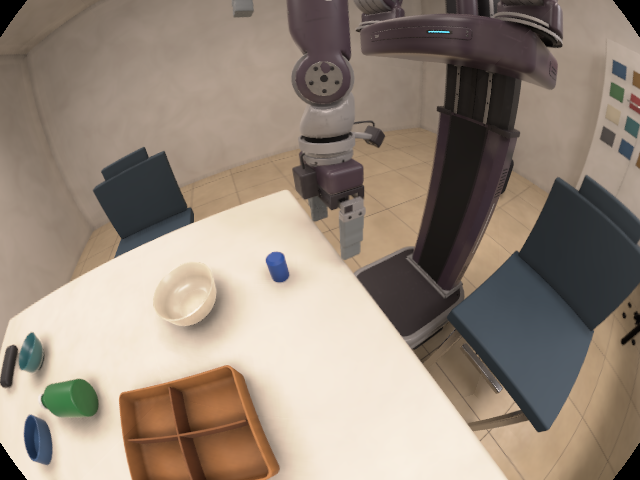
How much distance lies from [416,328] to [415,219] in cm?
101.9

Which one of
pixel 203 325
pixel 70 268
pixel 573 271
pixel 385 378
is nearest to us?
pixel 385 378

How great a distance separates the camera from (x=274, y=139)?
262.1cm

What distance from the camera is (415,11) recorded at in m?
1.993

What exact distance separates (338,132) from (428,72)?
3.925 metres

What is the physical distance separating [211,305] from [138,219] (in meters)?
1.026

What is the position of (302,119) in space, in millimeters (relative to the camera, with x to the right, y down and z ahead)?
(-20, -137, 234)

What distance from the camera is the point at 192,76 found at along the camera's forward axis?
172.0 centimetres

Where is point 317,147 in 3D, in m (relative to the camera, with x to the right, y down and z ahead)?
(-0.003, -0.102, 0.237)

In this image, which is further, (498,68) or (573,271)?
(573,271)

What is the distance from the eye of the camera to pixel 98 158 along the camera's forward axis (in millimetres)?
1631

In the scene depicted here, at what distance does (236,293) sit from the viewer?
12.58 inches

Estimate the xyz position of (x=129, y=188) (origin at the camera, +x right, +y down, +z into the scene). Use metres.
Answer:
(-0.910, -0.246, 0.804)

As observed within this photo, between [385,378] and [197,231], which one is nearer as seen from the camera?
[385,378]

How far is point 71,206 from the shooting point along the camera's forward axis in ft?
5.206

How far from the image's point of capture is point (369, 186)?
195.1 centimetres

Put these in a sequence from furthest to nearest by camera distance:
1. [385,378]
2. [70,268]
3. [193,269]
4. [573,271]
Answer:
[70,268]
[573,271]
[193,269]
[385,378]

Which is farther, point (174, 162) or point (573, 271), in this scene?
point (174, 162)

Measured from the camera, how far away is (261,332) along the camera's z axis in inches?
10.66

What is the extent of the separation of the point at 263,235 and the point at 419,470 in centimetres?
42.5

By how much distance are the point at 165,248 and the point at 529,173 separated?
3.462 metres

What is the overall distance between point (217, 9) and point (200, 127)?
1.417 metres

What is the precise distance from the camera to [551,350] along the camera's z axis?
35.0 centimetres
